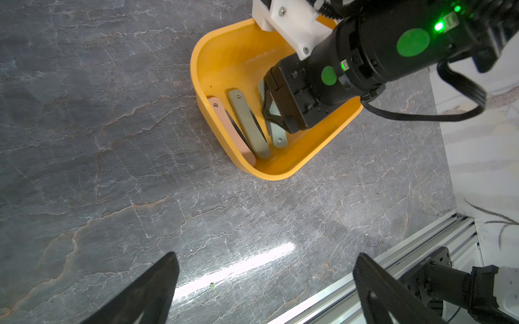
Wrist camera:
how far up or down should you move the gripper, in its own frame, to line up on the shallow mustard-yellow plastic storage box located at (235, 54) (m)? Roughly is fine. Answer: up: 0.10m
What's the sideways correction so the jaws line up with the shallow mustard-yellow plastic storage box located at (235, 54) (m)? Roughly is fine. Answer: left: 0.04m
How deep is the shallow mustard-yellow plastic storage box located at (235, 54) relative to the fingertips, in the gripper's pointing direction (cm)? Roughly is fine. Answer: 21cm
